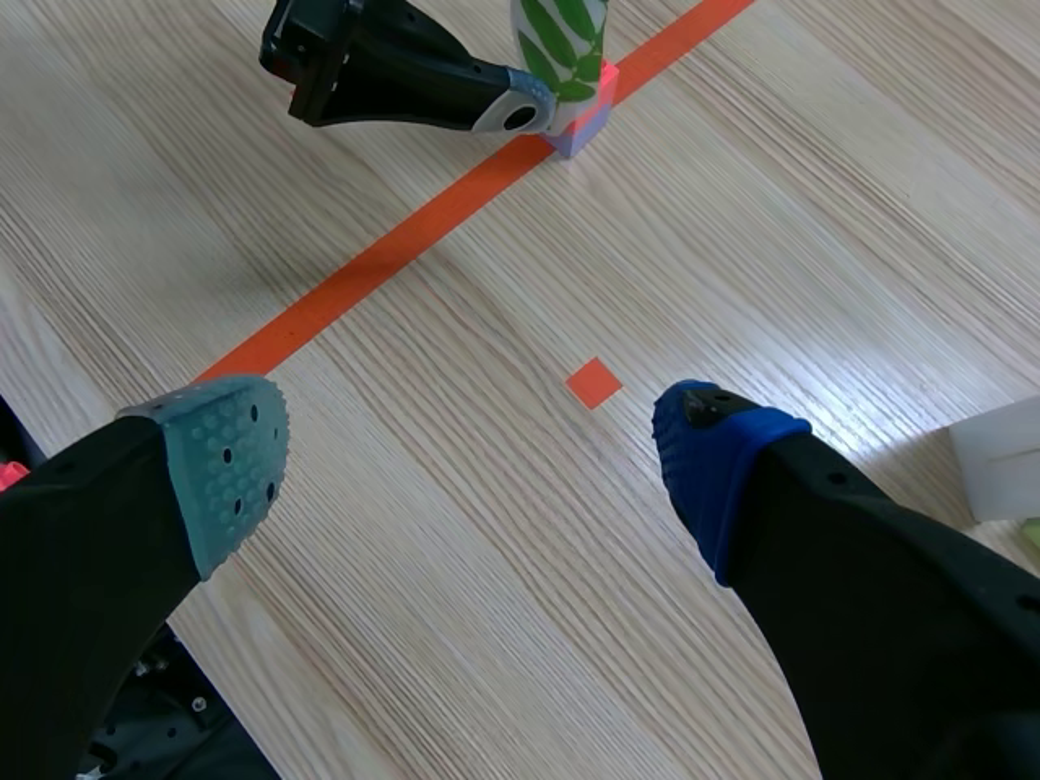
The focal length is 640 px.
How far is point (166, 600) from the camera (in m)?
0.09
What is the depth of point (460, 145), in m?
0.34
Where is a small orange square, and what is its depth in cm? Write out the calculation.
Location: (593, 382)
Edges: (578, 397), (609, 370)
Size in pixels = √((609 − 578)² + (397 − 370)²) = 41 px
Physical size ≈ 2.0 cm
Distance from the camera = focal length × physical size ÷ size in pixels = 640 × 2.0 ÷ 41 = 31.2 cm
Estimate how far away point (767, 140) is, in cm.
34.7
